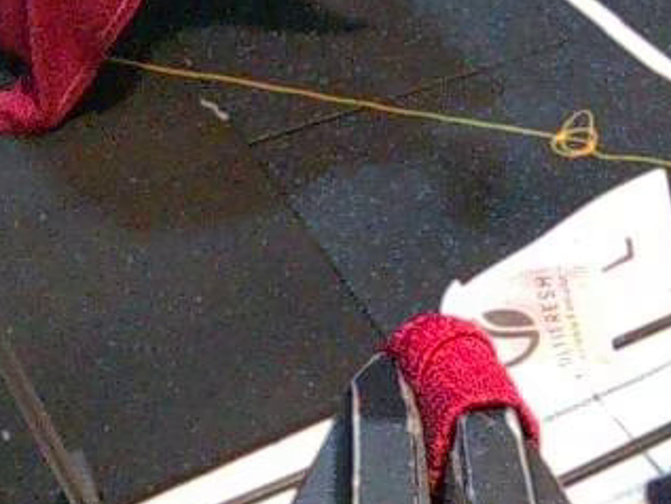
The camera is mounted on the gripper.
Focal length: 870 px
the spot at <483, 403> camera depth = 8.6 centimeters
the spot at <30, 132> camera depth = 129.3 centimeters
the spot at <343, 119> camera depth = 131.4 centimeters
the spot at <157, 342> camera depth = 102.6 centimeters
